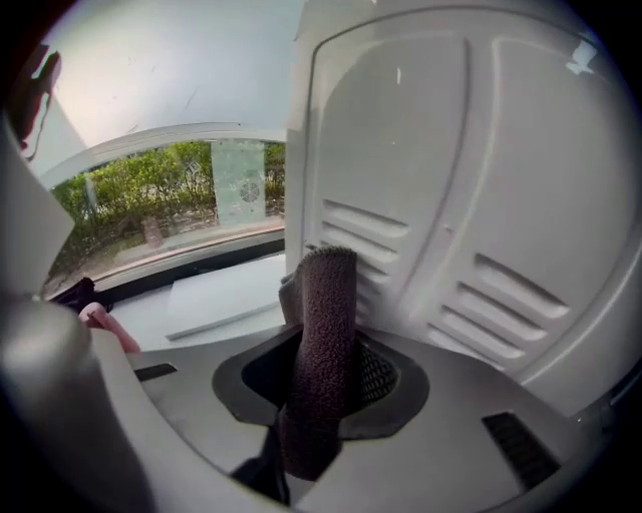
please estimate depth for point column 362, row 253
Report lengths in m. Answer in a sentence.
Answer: It's 0.082 m away.
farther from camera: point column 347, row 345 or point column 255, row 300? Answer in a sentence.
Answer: It's point column 255, row 300.
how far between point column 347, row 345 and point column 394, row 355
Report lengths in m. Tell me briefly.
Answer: Around 0.028 m.
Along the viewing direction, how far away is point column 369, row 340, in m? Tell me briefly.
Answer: About 0.081 m.
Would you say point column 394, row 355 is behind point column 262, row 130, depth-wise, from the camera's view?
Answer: nope
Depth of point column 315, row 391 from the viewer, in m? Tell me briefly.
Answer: Looks like 0.071 m.
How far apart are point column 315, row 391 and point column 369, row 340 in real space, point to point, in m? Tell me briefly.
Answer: Best guess: 0.045 m.
